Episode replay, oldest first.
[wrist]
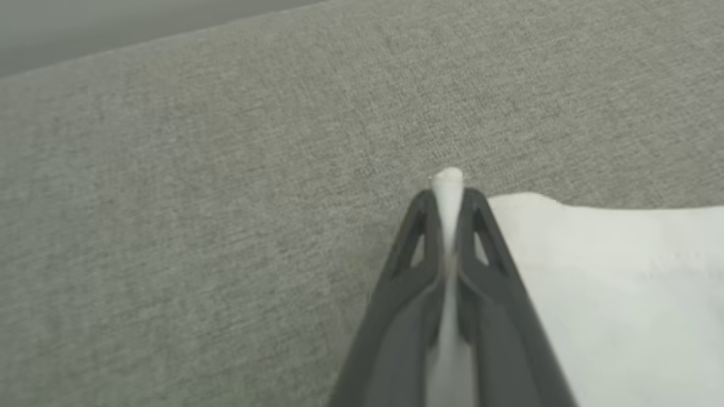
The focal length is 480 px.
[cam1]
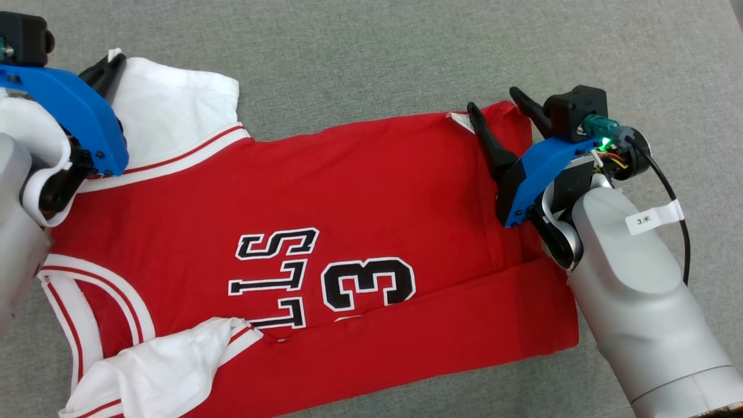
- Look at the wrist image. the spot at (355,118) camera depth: 14.2 cm.
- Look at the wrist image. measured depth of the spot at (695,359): 9.9 cm.
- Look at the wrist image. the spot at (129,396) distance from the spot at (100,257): 3.5 cm.
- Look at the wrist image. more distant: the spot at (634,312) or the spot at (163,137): The spot at (163,137).
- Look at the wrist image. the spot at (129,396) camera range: 11.2 cm.
